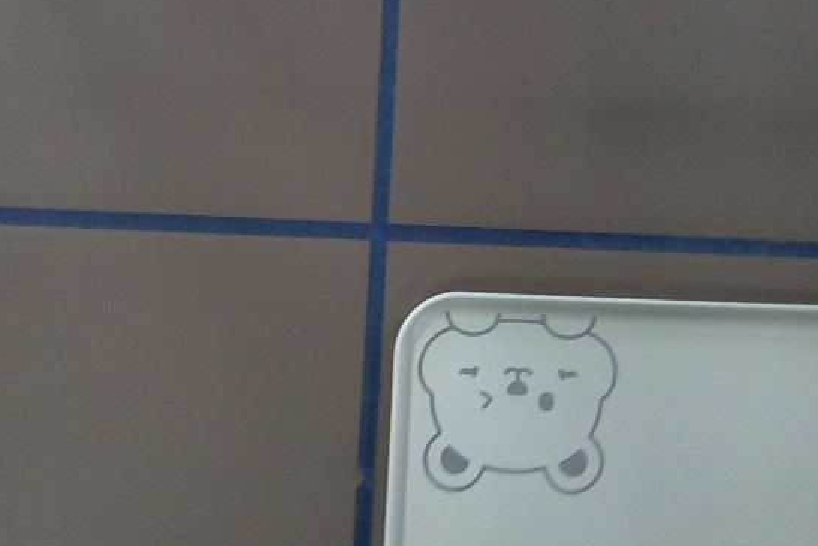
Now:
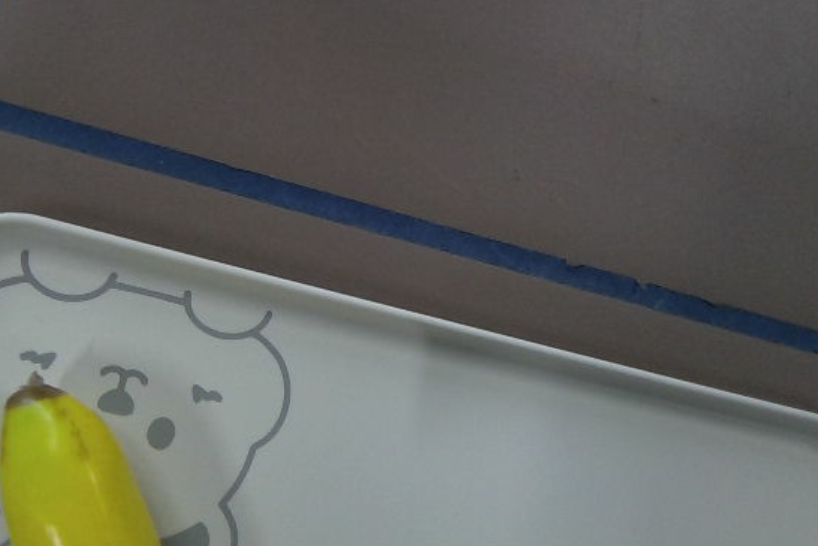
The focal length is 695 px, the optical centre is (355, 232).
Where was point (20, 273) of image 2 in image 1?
[447, 325]
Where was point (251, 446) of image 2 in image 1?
[600, 399]
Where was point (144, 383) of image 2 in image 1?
[530, 374]
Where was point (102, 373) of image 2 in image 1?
[506, 373]
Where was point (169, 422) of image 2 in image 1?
[549, 394]
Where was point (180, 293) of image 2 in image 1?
[539, 317]
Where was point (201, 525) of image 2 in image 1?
[580, 450]
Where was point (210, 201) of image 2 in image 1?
[542, 257]
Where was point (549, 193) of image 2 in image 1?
[756, 200]
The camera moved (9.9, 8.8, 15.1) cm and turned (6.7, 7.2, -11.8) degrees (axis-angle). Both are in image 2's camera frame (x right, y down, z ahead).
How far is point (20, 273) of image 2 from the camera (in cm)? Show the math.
Match in image 1: (447, 325)
Lens distortion: small
Without the rotation = (447, 325) rotated by (-6.7, -7.2, 11.8) degrees = (331, 416)
Shift in x = 331 - 20 = 311 px
Pixels from centre = 331 - 355 = -24 px
Depth = (focal length * move right - pixels from centre * move ahead) / shift = (695 * 9.9 - (-24) * 15.1) / 311 = (6880.5 - (-362.4)) / 311 = 7242.9 / 311 = 23.3 cm
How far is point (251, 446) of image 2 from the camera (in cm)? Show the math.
Match in image 1: (600, 399)
Lens distortion: small
Without the rotation = (600, 399) rotated by (-6.7, -7.2, 11.8) degrees = (466, 519)
Shift in x = 466 - 251 = 215 px
Pixels from centre = 466 - 355 = 111 px
Depth = (focal length * move right - pixels from centre * move ahead) / shift = (695 * 9.9 - 111 * 15.1) / 215 = (6880.5 - 1676.1) / 215 = 5204.4 / 215 = 24.2 cm
